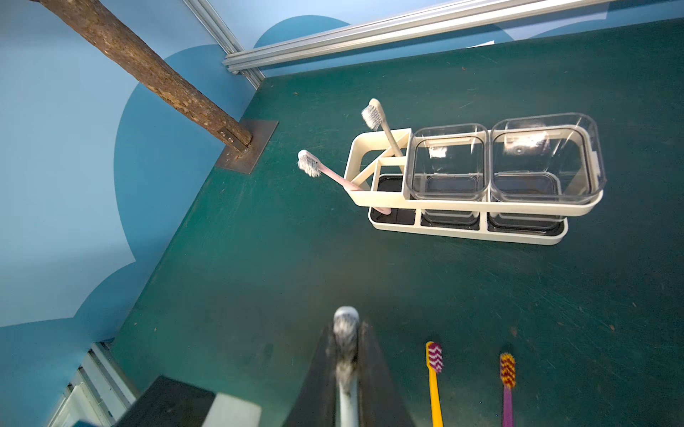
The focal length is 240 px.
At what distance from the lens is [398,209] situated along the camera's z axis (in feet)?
1.151

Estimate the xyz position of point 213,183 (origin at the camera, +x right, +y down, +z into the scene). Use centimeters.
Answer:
(-31.9, -3.7, 58.9)

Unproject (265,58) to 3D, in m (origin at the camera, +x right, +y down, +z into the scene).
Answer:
(-0.196, -0.334, 0.610)

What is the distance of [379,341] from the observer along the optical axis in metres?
0.298

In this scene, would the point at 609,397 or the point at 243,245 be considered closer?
the point at 609,397

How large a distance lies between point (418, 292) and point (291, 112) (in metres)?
0.474

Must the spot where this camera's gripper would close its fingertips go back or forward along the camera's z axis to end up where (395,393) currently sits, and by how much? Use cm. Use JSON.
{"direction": "back", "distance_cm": 3.3}

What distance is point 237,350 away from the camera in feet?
1.207

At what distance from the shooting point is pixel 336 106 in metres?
0.533

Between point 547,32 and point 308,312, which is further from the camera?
point 547,32

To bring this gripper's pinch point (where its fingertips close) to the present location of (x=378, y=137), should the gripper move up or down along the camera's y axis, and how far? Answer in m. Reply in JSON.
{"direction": "up", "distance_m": 0.124}

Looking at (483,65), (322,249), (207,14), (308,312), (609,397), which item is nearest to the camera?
(609,397)

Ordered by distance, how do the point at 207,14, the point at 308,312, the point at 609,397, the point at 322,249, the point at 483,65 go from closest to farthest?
the point at 609,397 < the point at 308,312 < the point at 322,249 < the point at 483,65 < the point at 207,14

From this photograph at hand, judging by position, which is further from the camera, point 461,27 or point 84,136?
point 84,136

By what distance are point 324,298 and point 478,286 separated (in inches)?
7.98

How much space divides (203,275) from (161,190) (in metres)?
0.231

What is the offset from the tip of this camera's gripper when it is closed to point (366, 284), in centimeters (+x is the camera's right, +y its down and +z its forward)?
(3.3, 5.9, 24.0)

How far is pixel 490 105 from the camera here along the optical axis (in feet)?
1.252

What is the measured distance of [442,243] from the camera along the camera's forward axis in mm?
320

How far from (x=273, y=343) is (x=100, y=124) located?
1.669 feet

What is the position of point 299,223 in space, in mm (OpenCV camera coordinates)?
(-76, 40, 428)

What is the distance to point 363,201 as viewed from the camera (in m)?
0.282

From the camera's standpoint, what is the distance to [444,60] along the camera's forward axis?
46.5 cm

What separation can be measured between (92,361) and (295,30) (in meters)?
0.781

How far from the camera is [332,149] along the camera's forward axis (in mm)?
479

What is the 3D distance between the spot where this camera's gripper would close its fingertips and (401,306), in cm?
23.5

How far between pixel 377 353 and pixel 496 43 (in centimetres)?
54.1
